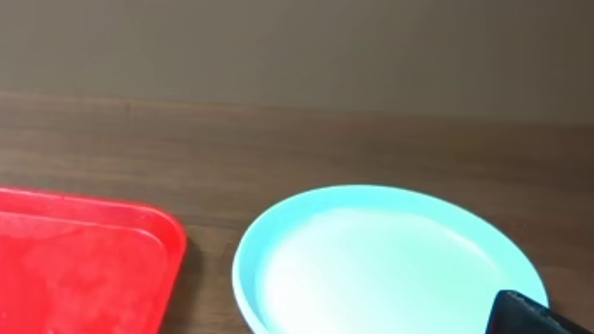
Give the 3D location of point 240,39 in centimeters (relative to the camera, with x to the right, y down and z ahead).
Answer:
(-6.2, -13.9, 58.9)

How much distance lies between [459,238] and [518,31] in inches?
11.13

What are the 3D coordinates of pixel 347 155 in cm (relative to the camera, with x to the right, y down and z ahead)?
(4.7, -1.3, 55.0)

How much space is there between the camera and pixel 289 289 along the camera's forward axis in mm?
371

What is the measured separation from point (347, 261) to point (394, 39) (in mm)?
291

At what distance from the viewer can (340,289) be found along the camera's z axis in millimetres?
377

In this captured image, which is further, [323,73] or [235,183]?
[323,73]

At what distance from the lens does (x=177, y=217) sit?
433mm

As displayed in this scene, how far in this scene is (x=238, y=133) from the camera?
1.865 ft

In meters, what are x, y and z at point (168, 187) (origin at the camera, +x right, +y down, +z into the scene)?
(-0.111, 0.017, 0.470)

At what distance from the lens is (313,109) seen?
2.084 feet

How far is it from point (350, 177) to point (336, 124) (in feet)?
0.360

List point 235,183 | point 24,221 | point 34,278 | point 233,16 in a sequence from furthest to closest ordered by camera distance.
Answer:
point 233,16
point 235,183
point 24,221
point 34,278

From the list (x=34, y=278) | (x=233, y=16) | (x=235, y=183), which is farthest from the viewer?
(x=233, y=16)

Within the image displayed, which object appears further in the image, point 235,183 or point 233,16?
point 233,16

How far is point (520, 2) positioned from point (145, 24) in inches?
15.45

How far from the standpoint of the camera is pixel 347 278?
0.386m

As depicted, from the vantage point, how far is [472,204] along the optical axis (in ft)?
1.630

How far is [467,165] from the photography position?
557 millimetres

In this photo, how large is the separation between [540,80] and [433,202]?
0.274 meters

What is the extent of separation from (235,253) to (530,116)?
16.07 inches

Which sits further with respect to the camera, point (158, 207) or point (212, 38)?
point (212, 38)

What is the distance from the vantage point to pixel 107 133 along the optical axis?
0.542m
